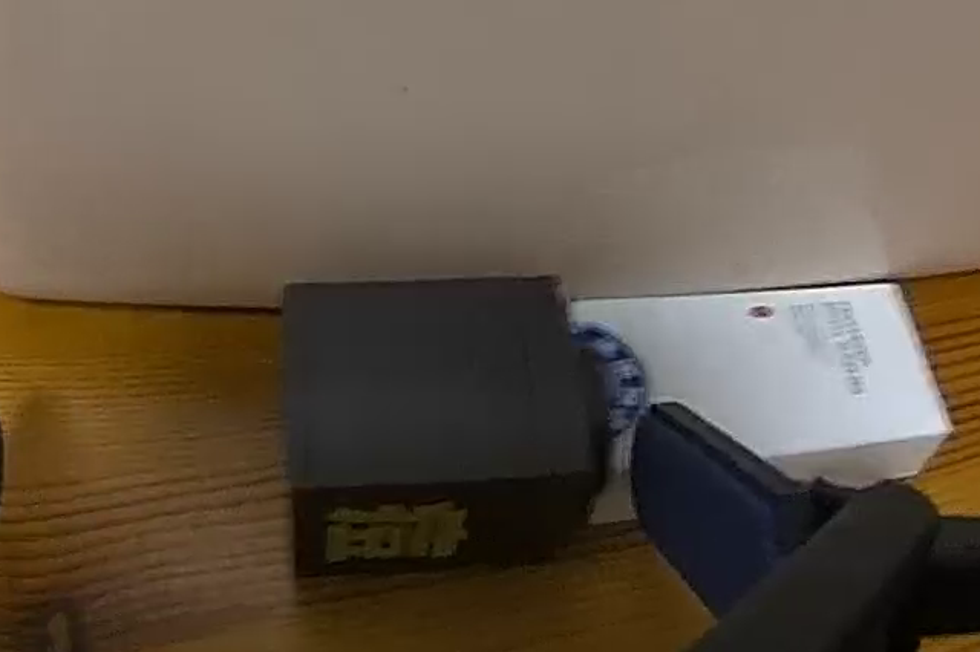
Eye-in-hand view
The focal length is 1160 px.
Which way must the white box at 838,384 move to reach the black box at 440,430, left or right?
left
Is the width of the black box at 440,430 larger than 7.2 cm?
no
